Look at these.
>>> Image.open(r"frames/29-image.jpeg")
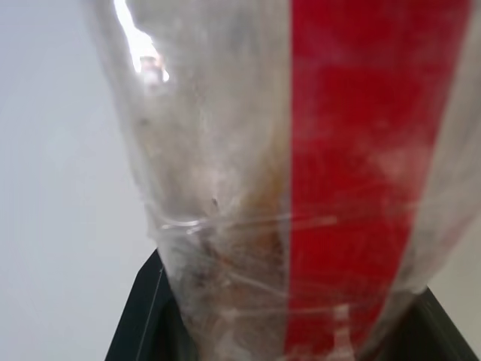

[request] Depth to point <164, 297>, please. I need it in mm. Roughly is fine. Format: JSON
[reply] {"estimate_mm": 64}
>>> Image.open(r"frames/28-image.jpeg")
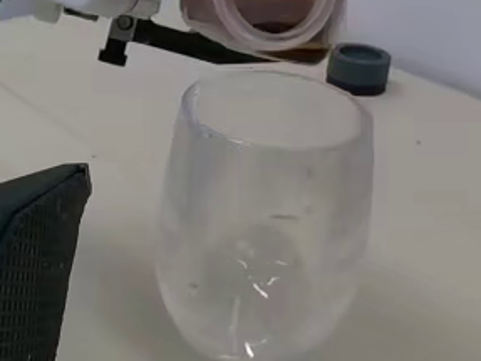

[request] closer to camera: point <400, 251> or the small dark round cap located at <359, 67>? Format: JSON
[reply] {"estimate": "point <400, 251>"}
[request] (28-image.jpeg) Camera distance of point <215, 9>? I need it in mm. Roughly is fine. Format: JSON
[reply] {"estimate_mm": 206}
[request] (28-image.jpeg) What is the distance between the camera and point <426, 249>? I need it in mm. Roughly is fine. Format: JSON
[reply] {"estimate_mm": 434}
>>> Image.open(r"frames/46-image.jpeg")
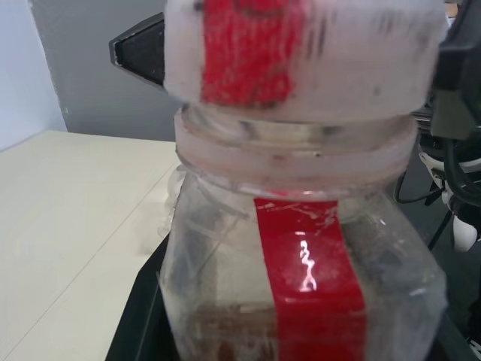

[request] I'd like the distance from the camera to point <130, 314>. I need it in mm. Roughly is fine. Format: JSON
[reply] {"estimate_mm": 61}
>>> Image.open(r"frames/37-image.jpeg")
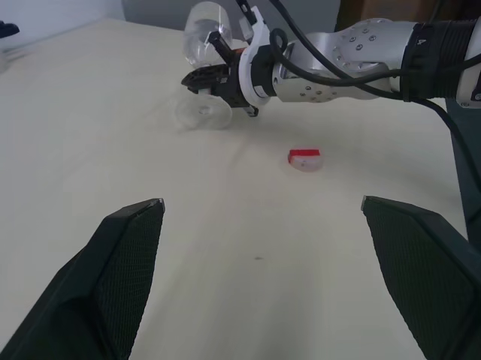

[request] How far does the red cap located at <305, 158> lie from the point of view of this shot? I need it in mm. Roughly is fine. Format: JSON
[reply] {"estimate_mm": 339}
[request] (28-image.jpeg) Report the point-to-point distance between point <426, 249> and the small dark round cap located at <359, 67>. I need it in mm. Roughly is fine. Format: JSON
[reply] {"estimate_mm": 254}
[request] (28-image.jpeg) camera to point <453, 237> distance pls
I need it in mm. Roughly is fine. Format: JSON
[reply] {"estimate_mm": 448}
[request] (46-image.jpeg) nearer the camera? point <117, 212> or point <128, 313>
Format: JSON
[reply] {"estimate": "point <128, 313>"}
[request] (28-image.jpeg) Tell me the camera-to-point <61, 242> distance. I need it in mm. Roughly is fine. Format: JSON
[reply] {"estimate_mm": 91}
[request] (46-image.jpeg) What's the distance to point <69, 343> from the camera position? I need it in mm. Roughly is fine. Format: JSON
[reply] {"estimate_mm": 265}
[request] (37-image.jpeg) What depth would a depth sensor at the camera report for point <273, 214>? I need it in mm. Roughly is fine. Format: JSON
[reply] {"estimate_mm": 277}
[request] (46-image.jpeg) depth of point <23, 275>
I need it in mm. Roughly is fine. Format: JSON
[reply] {"estimate_mm": 337}
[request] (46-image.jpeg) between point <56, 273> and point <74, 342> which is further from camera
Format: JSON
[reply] {"estimate": "point <56, 273>"}
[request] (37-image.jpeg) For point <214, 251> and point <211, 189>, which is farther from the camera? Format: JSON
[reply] {"estimate": "point <211, 189>"}
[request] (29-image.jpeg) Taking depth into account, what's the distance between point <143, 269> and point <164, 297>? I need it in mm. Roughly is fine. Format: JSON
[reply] {"estimate_mm": 16}
